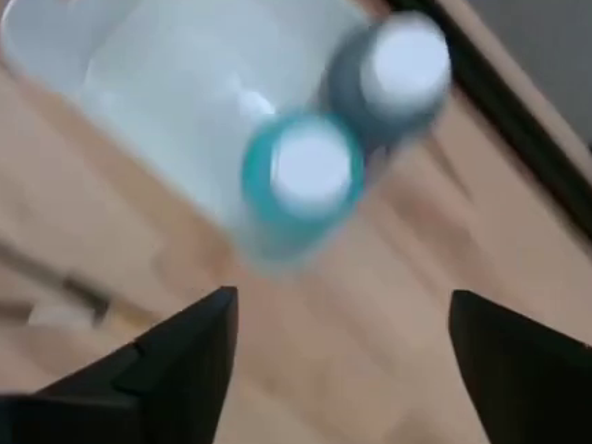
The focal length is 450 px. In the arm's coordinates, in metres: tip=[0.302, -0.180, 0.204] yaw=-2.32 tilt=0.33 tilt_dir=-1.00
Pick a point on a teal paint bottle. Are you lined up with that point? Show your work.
Teal paint bottle: pixel (302, 174)
Spot straight below the gripper: (293, 245)
Gap right in the image ≈ -0.007 m, after correcting for the viewing angle (in raw pixels, the point is right of the landing spot)
Gap up in the image ≈ 0.036 m
Image right, in the arm's axes = (cos(yaw), sin(yaw)) = (cos(-2.32), sin(-2.32)) = (-0.681, -0.732)
Image up, in the arm's axes = (-sin(yaw), cos(yaw)) = (0.732, -0.681)
Move = gap right × image right + gap up × image up = -0.007 × (-0.681, -0.732) + 0.036 × (0.732, -0.681) = (0.031, -0.019) m
Goal = tip + move = (0.302, -0.180) + (0.031, -0.019) = (0.333, -0.199) m
Length of the move = √(0.031² + (-0.019)²) = 0.036 m
Lined up (within 0.02 m)? 0.036 ≥ 0.02, so no
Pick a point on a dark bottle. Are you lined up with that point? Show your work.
Dark bottle: pixel (392, 66)
Spot straight below the gripper: (293, 245)
Gap right in the image ≈ 0.023 m
Gap up in the image ≈ 0.073 m
Image right, in the arm's axes = (cos(yaw), sin(yaw)) = (cos(-2.32), sin(-2.32)) = (-0.681, -0.732)
Image up, in the arm's axes = (-sin(yaw), cos(yaw)) = (0.732, -0.681)
Move = gap right × image right + gap up × image up = 0.023 × (-0.681, -0.732) + 0.073 × (0.732, -0.681) = (0.038, -0.067) m
Goal = tip + move = (0.302, -0.180) + (0.038, -0.067) = (0.340, -0.247) m
Length of the move = √(0.038² + (-0.067)²) = 0.077 m
Lined up (within 0.02 m)? 0.077 ≥ 0.02, so no
